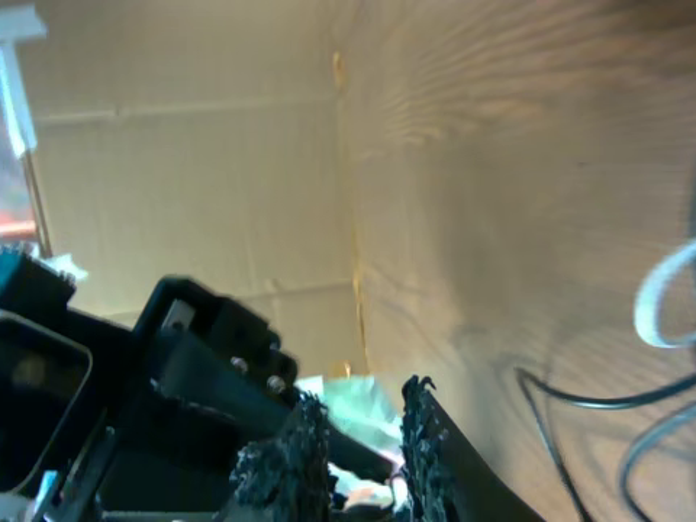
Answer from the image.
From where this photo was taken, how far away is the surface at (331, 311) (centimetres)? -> That's 100.8 cm.
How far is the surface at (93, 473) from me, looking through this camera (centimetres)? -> Roughly 14.5 cm from the viewpoint.
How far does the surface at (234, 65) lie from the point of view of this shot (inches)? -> Roughly 35.2 in from the viewpoint.
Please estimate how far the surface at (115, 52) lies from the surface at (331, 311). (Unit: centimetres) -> Close to 64.4 cm.
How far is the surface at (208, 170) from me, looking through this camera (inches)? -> 36.0 in or so.
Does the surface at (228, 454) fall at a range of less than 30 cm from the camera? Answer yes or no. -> Yes.
